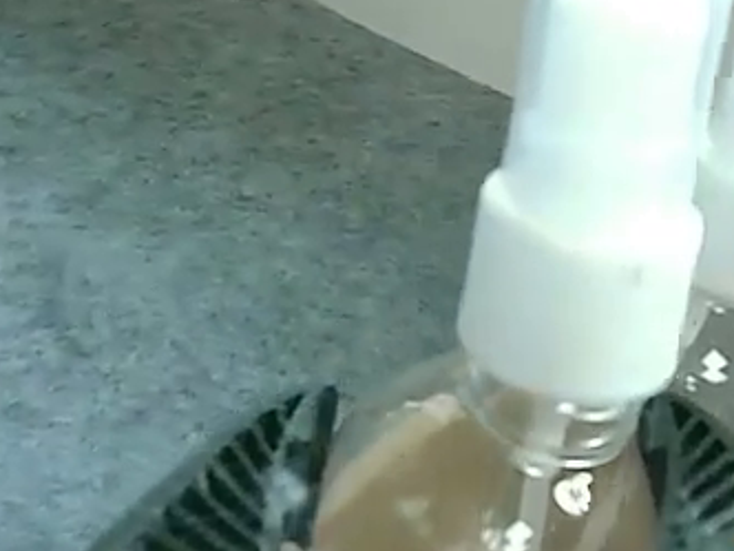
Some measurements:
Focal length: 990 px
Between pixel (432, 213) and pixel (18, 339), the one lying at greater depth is pixel (432, 213).
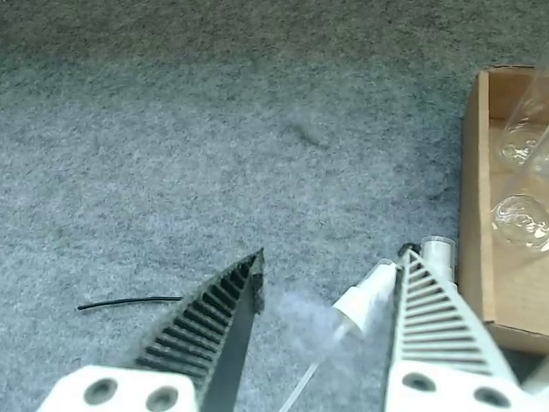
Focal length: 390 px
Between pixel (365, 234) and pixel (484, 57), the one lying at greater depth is pixel (484, 57).
